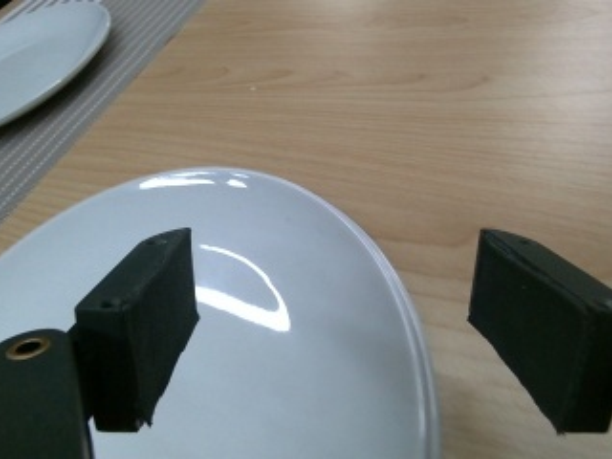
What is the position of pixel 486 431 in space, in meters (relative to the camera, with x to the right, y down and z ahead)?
(0.054, 0.061, 0.125)

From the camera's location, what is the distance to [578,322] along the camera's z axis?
0.065 meters

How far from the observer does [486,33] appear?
9.50 inches

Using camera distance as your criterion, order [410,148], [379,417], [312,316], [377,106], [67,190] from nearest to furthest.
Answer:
1. [379,417]
2. [312,316]
3. [410,148]
4. [377,106]
5. [67,190]

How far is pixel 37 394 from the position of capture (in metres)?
0.055

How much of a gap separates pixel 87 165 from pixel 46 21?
10.14 inches

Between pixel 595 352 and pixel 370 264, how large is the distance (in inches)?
3.13

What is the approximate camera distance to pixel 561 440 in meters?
0.119

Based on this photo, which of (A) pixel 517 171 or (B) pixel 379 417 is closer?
(B) pixel 379 417

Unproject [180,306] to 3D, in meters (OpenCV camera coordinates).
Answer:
(-0.027, 0.017, 0.089)

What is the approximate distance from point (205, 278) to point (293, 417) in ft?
0.219

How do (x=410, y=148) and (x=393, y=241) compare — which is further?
(x=410, y=148)

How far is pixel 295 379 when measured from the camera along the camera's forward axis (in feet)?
0.459

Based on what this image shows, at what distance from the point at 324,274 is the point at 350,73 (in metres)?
0.151

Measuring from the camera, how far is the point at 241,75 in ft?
0.914

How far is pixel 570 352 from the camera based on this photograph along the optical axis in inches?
2.65

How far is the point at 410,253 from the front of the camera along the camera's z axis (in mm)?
168

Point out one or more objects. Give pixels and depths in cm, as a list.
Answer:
- plate (259,324): 15.5 cm
